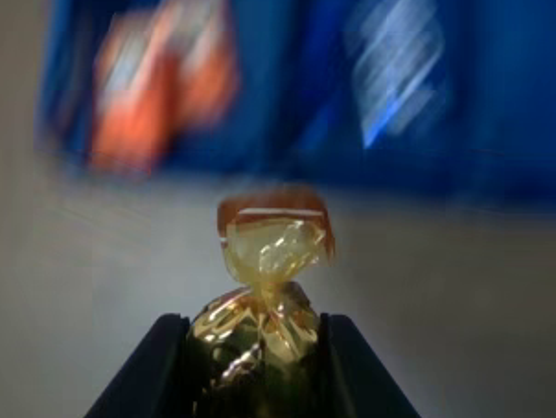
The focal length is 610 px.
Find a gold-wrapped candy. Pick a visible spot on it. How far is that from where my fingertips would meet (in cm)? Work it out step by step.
Where the fingertips would meet: at (267, 318), depth ≈ 9.9 cm
Gold-wrapped candy: at (251, 350), depth ≈ 8.5 cm
Ahead = object depth − fingertip depth = 8.5 − 9.9 = -1.4 cm
Right of the fingertips ≈ -0.2 cm
Down from the fingertips ≈ 0.0 cm
Distance = √(ahead² + right² + down²) = √((-1.4)² + (-0.2)² + 0.0²) = 1.4 cm
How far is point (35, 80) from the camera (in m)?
0.34
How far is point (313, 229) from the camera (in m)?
0.09
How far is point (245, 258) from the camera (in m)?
0.09
